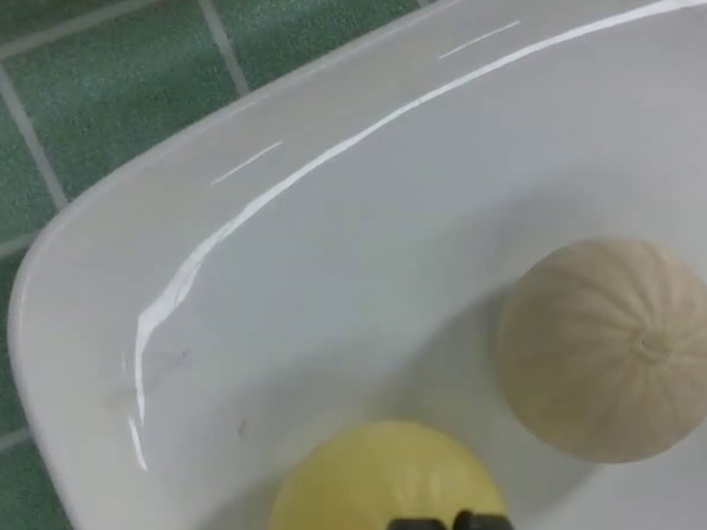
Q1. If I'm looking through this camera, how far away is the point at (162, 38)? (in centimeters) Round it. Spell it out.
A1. twenty-five centimetres

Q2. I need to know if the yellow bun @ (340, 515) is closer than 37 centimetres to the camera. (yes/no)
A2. yes

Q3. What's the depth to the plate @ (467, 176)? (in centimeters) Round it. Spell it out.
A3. twenty-five centimetres

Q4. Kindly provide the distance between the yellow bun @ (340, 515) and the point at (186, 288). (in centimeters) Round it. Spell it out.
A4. six centimetres

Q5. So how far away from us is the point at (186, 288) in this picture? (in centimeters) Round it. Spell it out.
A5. twenty-four centimetres

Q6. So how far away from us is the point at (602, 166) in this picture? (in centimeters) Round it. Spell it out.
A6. twenty-six centimetres

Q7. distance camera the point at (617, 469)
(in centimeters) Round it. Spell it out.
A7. twenty-six centimetres

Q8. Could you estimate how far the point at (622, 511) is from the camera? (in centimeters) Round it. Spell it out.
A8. twenty-six centimetres

